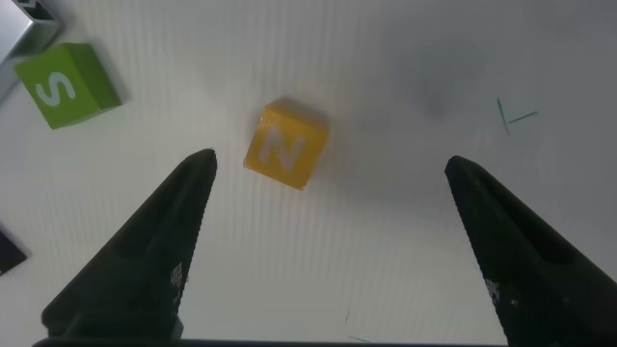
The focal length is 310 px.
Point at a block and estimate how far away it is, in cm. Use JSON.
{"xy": [63, 76], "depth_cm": 13.0}
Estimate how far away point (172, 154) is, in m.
0.155
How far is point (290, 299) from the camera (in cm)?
17.8
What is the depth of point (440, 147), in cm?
14.1
